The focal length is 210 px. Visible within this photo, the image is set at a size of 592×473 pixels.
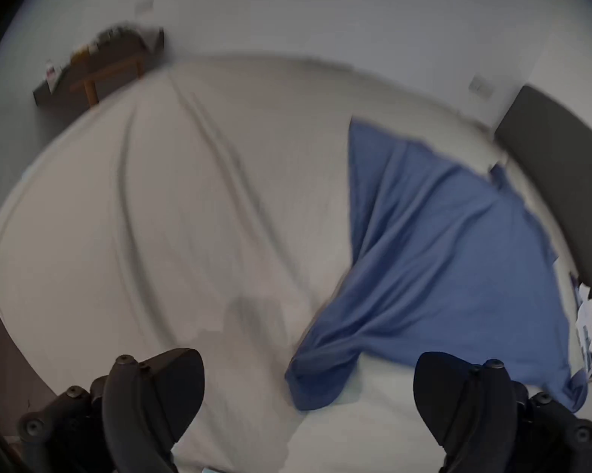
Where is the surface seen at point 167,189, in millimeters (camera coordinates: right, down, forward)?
(-177, -66, 259)

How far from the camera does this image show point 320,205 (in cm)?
27.0

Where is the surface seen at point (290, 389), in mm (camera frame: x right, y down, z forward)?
(-7, 128, 150)

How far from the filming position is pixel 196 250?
0.214 m

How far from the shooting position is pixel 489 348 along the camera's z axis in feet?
0.551

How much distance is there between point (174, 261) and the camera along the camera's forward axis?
0.668 feet

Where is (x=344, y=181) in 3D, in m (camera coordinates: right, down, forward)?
(0.070, -0.082, 0.305)

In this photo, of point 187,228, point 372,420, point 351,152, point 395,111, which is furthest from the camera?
point 395,111

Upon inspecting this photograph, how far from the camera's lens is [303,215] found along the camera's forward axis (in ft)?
0.841

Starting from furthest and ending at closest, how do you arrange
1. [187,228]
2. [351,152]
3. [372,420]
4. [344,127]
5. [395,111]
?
1. [395,111]
2. [344,127]
3. [351,152]
4. [187,228]
5. [372,420]

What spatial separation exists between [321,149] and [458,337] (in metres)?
0.345

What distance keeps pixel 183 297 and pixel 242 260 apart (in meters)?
0.071

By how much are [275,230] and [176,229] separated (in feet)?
0.382

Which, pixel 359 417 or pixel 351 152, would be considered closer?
pixel 359 417

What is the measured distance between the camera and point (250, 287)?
7.84 inches

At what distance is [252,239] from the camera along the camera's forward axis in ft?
0.752

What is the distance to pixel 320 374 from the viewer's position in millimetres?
157

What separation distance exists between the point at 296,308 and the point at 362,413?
0.120 meters

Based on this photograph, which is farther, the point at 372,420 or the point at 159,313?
the point at 159,313

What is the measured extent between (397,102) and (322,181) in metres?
0.615

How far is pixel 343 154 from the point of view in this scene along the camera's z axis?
0.347m

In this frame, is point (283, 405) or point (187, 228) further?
point (187, 228)

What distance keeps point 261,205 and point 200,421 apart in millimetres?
238
